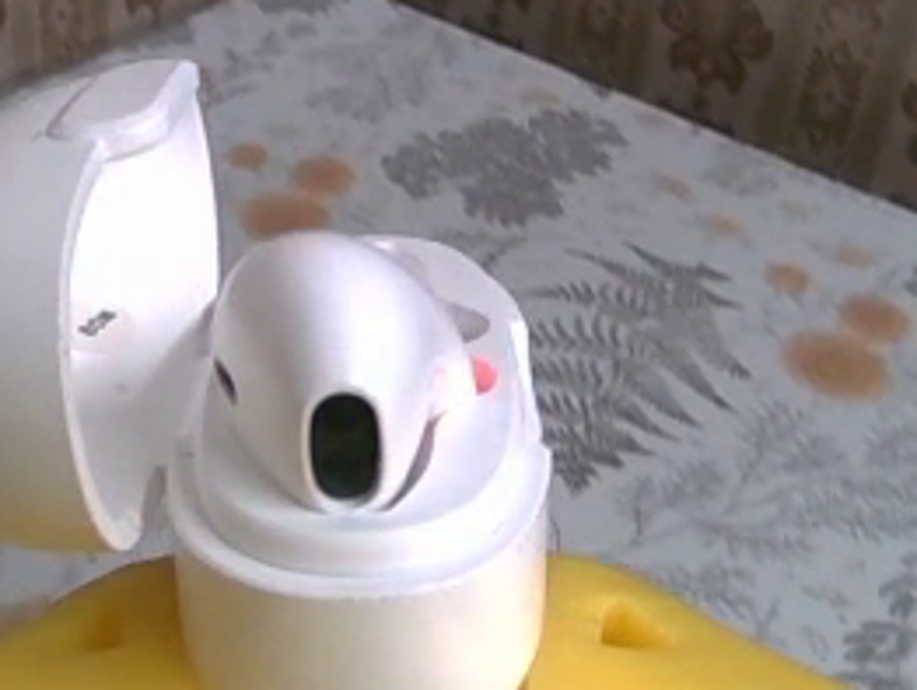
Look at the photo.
To place the white earbud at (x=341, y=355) at the lid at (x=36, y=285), which direction across the image would it travel, left or right?
[a] left
[b] right
[a] left
I need to know whether the white earbud is too wide for fingers that open to 3 cm. Is it?
[a] No
[b] Yes
[a] No
